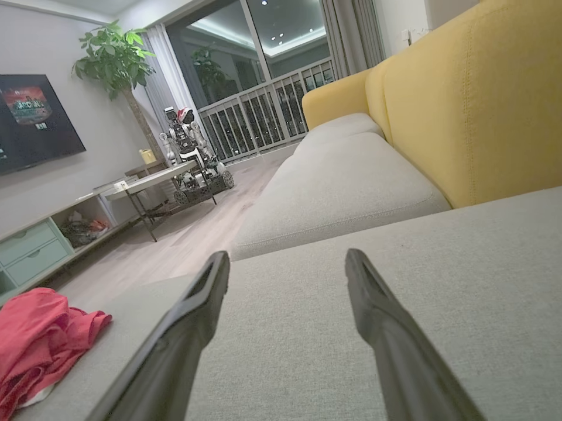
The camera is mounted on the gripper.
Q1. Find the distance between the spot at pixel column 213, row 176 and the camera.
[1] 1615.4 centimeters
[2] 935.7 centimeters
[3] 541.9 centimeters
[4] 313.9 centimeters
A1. [4]

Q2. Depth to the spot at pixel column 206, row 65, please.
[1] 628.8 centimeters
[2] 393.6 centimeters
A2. [2]

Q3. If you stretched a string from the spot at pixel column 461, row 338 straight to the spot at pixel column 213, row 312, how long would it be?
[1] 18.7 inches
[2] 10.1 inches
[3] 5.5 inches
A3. [2]

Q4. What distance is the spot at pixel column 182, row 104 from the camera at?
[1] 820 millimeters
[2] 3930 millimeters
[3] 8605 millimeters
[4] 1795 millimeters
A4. [2]

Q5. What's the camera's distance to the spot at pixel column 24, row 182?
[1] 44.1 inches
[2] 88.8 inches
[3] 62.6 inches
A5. [2]

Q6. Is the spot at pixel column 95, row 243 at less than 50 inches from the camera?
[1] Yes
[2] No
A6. [2]

